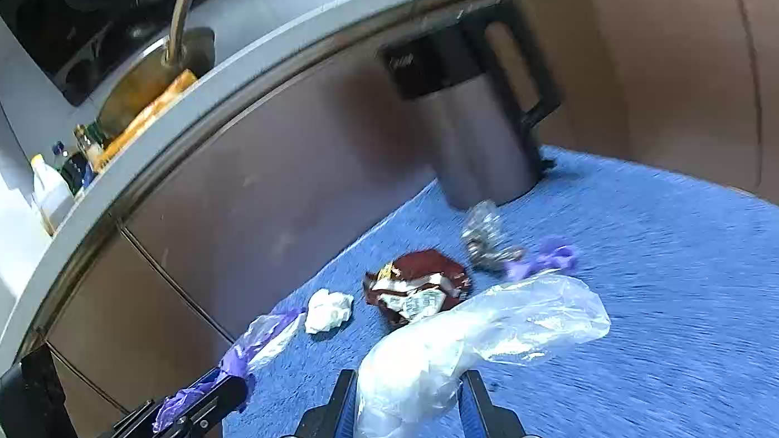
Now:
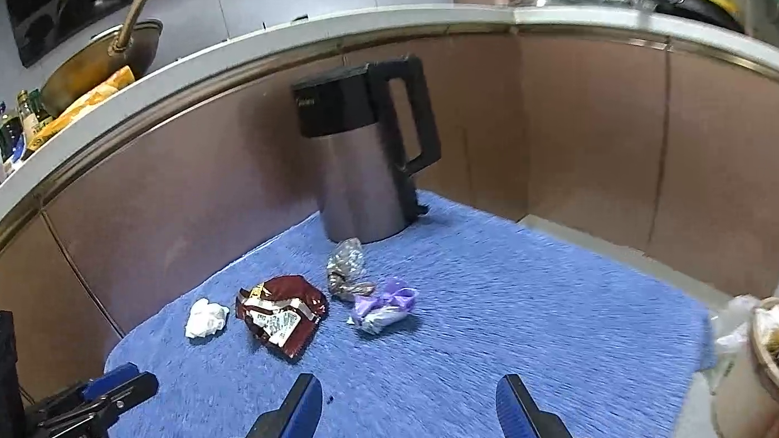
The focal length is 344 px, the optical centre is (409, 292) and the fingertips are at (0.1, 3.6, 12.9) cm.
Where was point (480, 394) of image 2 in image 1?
[664, 362]
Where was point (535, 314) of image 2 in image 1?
[698, 264]
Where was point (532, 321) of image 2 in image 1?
[698, 272]
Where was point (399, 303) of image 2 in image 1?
[560, 264]
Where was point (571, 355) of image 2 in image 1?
[745, 306]
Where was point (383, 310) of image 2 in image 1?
[543, 274]
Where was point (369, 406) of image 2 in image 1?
[542, 389]
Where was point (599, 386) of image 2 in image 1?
[777, 340]
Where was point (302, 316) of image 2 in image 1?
[446, 292]
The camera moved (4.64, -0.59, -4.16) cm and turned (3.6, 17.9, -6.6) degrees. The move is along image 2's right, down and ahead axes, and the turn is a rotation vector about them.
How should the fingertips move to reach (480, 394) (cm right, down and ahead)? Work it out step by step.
Match in image 1: (664, 362)
Lens distortion: too large to triangulate
Depth by eye ≈ 26.5 cm
Right of the camera ≈ 5.7 cm
Down from the camera ≈ 8.3 cm
Offset = (right, down, depth) − fingertips = (5.7, 8.3, 26.5) − (0.1, 3.6, 12.9) = (5.6, 4.7, 13.6) cm
Between the fingers? no
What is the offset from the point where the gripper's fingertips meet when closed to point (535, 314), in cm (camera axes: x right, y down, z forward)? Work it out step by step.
Match in image 1: (698, 264)
Lens distortion: too large to triangulate
Depth by eye ≈ 32.0 cm
Right of the camera ≈ 12.3 cm
Down from the camera ≈ 2.1 cm
Offset = (right, down, depth) − fingertips = (12.3, 2.1, 32.0) − (0.1, 3.6, 12.9) = (12.2, -1.5, 19.1) cm
Between the fingers? no
